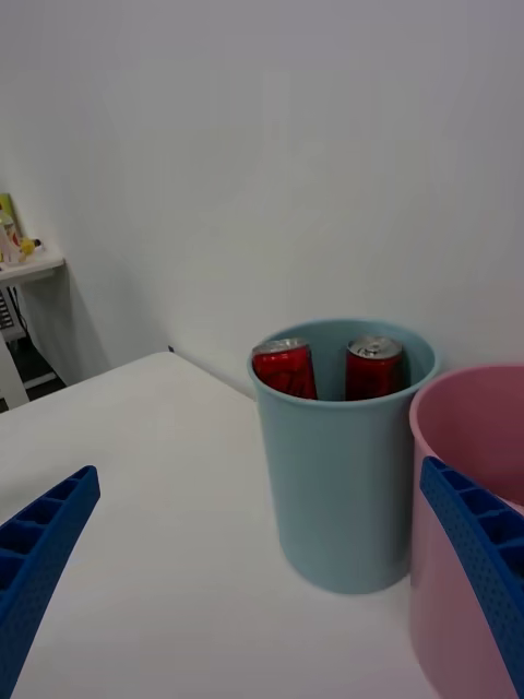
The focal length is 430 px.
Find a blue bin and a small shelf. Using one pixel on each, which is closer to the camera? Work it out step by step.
Blue bin: at (338, 490), depth ≈ 34.9 cm
Small shelf: at (30, 263), depth ≈ 150.2 cm
Comparison: 34.9 < 150.2
Answer: blue bin
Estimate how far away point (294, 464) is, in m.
0.358
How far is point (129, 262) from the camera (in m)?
1.022
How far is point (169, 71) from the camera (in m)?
0.619
